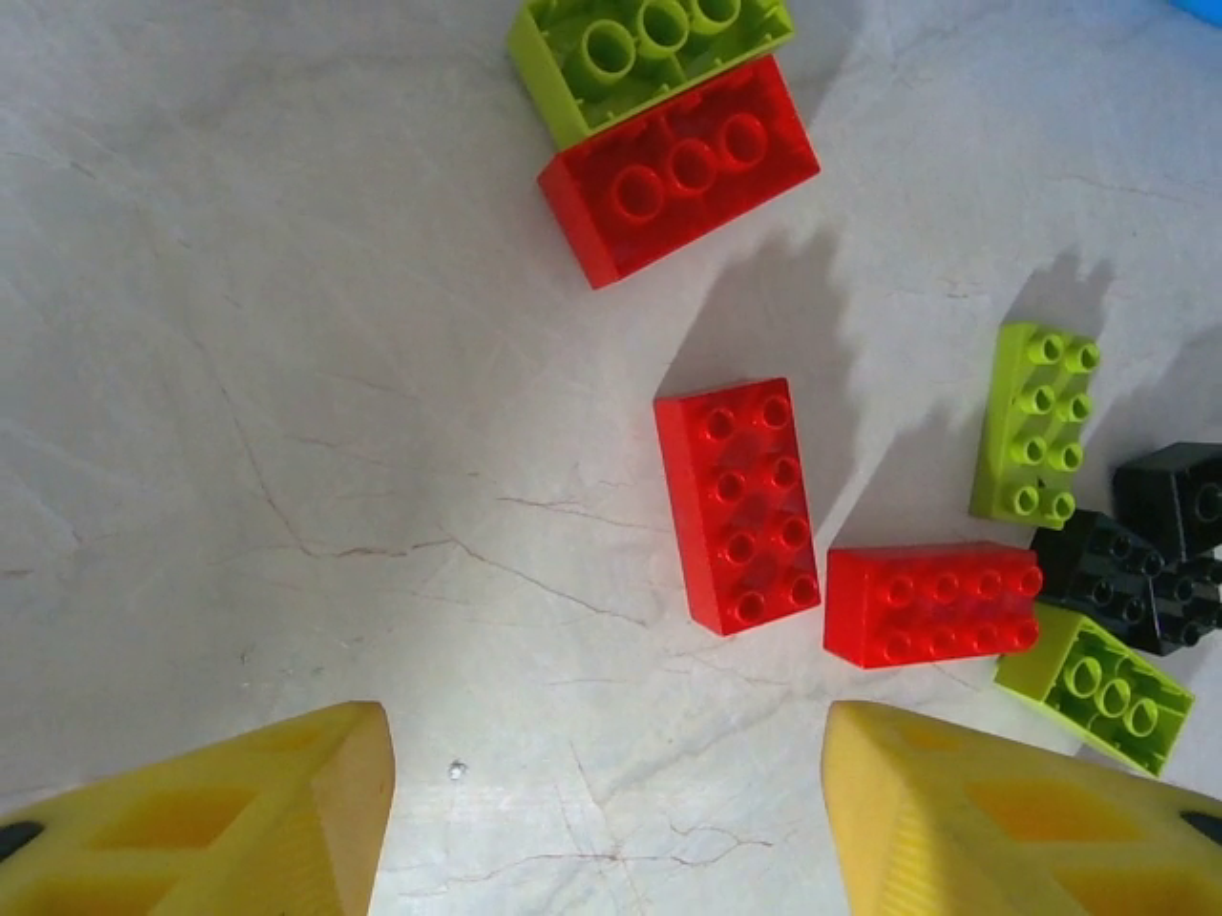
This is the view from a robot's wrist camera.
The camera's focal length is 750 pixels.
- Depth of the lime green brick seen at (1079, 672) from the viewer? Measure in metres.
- 0.243 m or so.
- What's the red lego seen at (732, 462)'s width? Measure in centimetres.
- Somewhere near 3.5 cm.
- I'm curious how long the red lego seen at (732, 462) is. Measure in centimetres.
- Roughly 6.1 cm at its longest.
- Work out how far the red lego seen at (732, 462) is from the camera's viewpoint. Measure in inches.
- Estimated at 7.6 in.
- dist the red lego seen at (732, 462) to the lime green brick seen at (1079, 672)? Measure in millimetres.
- Best guess: 150 mm.
